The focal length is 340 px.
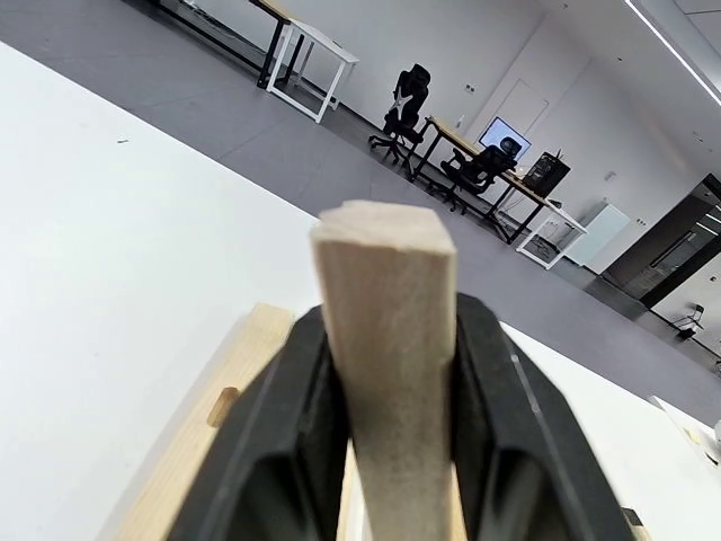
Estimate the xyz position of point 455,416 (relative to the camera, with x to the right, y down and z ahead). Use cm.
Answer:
(1.6, 2.6, 6.9)

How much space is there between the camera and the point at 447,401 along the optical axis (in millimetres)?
68

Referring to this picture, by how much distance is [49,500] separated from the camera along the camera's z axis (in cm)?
16.8

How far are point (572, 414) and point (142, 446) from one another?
24.2 cm

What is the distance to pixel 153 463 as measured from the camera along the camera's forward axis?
0.203m

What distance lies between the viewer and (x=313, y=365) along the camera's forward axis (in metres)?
0.061

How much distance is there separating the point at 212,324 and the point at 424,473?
0.894 feet

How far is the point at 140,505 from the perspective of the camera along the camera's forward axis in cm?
17.9

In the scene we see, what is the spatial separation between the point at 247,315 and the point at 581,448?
31.8cm

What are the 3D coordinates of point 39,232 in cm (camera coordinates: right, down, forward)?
(-27.1, -4.4, 27.1)

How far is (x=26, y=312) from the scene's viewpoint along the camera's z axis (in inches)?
8.82

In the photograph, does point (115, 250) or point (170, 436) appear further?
point (115, 250)

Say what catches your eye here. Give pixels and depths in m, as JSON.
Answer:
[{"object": "leg", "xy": [389, 293], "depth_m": 0.059}]

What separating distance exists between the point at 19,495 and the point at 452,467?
0.221 m

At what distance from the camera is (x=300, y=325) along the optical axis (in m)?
0.070

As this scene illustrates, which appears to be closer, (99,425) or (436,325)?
(436,325)

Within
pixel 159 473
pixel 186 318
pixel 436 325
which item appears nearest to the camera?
pixel 436 325

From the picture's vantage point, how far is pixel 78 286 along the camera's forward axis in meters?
0.258
